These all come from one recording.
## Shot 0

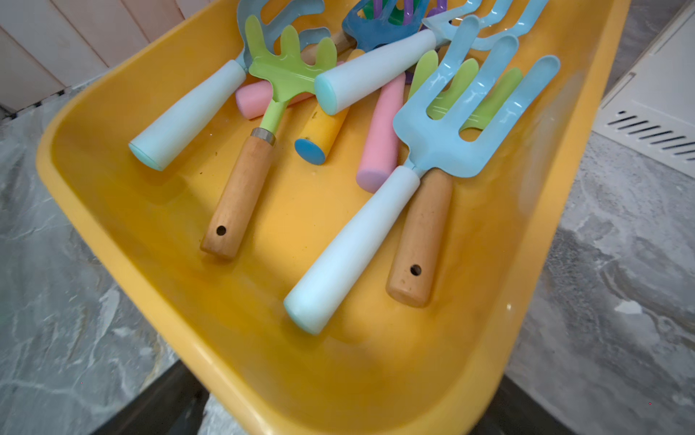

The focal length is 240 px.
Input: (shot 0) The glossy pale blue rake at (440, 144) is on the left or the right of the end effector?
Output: right
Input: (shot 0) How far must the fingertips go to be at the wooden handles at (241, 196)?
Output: approximately 0.100 m
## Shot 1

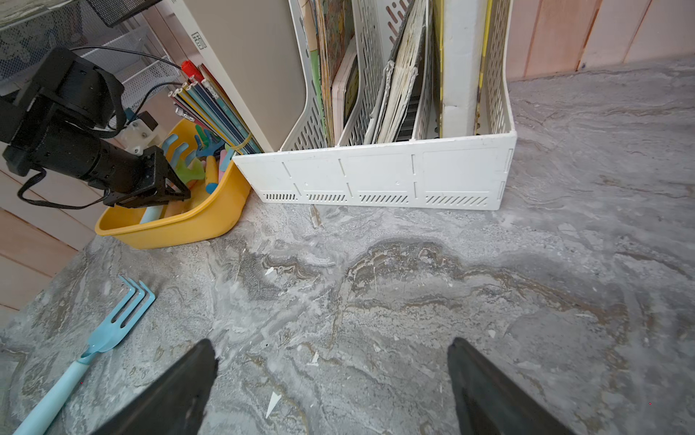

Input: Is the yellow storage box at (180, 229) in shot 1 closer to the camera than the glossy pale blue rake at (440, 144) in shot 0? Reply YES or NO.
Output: NO
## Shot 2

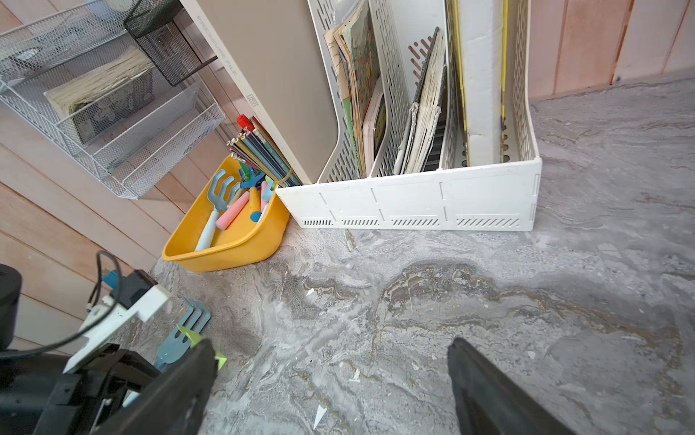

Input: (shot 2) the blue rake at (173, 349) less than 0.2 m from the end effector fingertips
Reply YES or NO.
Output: NO
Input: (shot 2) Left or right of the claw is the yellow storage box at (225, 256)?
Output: left
